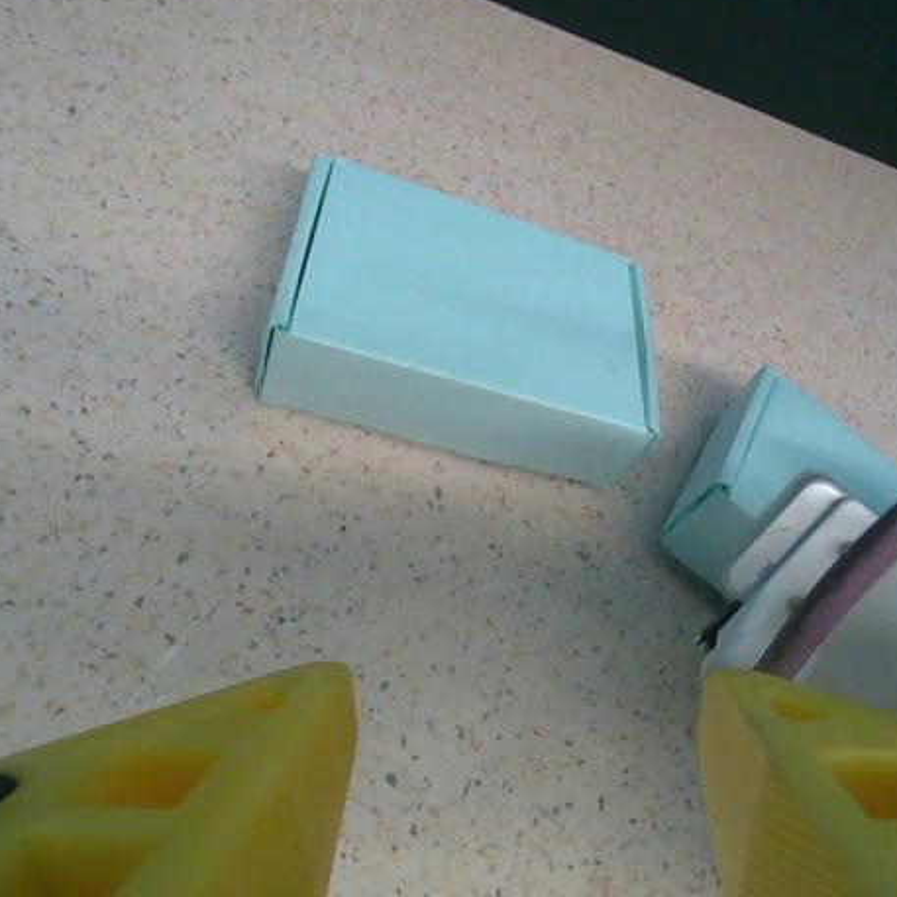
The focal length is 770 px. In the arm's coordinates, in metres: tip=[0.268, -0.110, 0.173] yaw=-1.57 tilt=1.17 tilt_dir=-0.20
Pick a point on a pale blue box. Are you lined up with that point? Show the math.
Pale blue box: pixel (442, 322)
Going straight down, the gripper lands at: (286, 869)
Offset right in the picture ≈ 0.016 m
Offset up in the picture ≈ 0.177 m
Picture right, in the arm's axes = (cos(yaw), sin(yaw)) = (cos(-1.57), sin(-1.57)) = (0.001, -1.000)
Picture up, in the arm's axes = (-sin(yaw), cos(yaw)) = (1.000, 0.001)
Move = offset right * picture right + offset up * picture up = 0.016 * (0.001, -1.000) + 0.177 * (1.000, 0.001) = (0.177, -0.016) m
New position = tip + move = (0.268, -0.110) + (0.177, -0.016) = (0.445, -0.126) m
Length of the move = sqrt(0.177^2 + (-0.016)^2) = 0.178 m
Lined up (within 0.02 m)? 0.178 >= 0.02, so no
